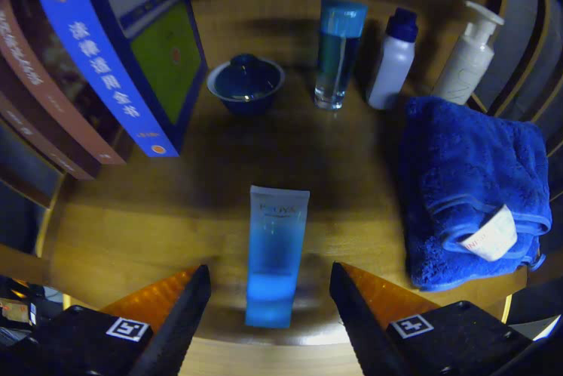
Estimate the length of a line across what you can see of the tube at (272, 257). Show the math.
Physical size ≈ 3.3 cm
Edge pixels: (248, 255), (300, 260)
Size in pixels = sqrt((300 - 248)^2 + (260 - 255)^2) = 52 px
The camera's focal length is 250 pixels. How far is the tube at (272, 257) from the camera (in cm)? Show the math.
Depth = focal length * physical size / size in pixels = 250 * 3.3 / 52 = 15.9 cm
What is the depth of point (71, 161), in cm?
19.1
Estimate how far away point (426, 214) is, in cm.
14.8
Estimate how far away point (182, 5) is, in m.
0.192
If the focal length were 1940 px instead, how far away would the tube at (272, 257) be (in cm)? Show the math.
Depth = focal length * physical size / size in pixels = 1940 * 3.3 / 52 = 123.1 cm
